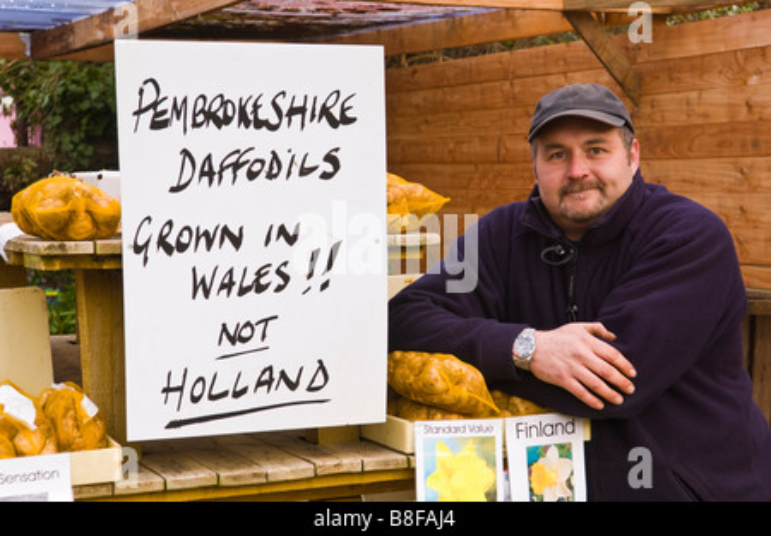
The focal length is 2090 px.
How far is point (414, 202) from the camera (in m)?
5.598
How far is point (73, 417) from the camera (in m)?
4.195
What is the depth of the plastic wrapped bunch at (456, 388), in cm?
452.0
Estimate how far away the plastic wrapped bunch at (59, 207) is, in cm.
446.5
